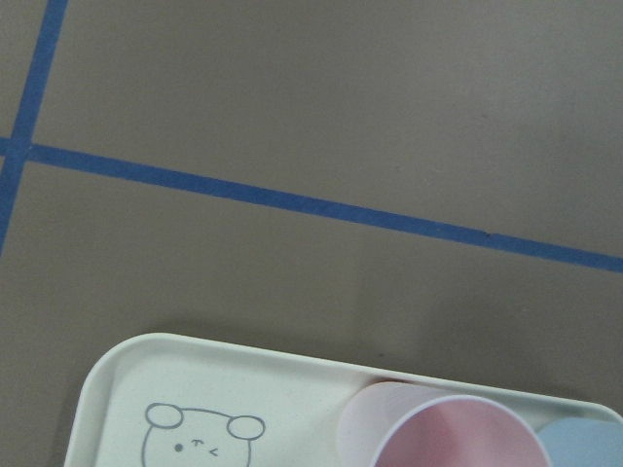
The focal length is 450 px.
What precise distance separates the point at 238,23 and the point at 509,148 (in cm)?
18.2

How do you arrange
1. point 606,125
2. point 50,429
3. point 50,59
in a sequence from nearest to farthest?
point 50,429 < point 50,59 < point 606,125

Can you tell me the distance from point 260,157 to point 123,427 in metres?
0.157

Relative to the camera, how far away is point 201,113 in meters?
0.254

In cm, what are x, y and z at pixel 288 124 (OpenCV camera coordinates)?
(-1.4, -6.5, 26.2)

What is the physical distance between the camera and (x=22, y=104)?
237 millimetres

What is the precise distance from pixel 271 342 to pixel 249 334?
12 millimetres

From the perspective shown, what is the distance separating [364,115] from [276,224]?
0.279 feet

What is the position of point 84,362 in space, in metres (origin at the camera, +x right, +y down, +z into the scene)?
(-0.114, 0.063, 0.226)

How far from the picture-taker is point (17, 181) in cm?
23.2

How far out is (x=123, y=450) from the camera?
0.222 m

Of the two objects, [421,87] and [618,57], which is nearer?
[421,87]

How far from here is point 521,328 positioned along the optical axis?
0.270m

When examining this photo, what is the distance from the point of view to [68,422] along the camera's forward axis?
0.221m

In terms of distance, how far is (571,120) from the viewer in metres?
0.296

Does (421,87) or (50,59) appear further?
(421,87)

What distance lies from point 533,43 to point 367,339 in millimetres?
224

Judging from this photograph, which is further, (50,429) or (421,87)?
(421,87)

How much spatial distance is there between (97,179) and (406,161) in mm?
173

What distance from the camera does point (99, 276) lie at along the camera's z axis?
23.3 cm

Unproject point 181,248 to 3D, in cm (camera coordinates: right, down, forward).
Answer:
(-7.0, 0.7, 24.2)

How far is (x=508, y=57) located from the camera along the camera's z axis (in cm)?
29.4

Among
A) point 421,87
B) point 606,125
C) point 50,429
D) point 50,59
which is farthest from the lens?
point 606,125
